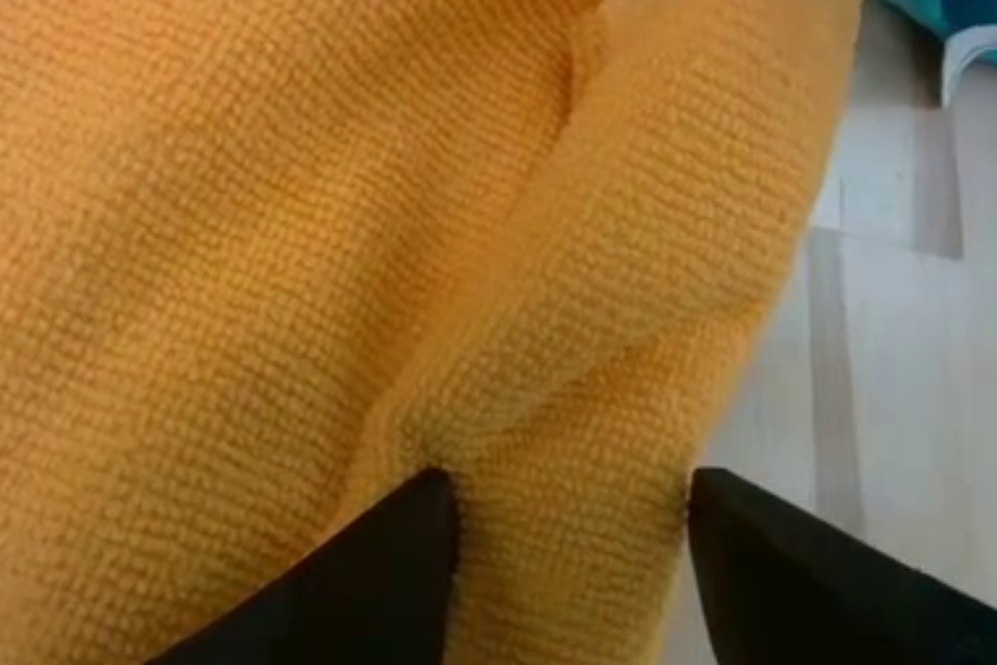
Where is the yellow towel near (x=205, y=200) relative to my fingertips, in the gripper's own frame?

Left 0.048 m, up 0.037 m, forward 0.018 m.

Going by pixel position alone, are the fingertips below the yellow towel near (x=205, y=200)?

Yes.

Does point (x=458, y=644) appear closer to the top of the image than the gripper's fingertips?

No.

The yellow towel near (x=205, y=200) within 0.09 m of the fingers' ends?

Yes.

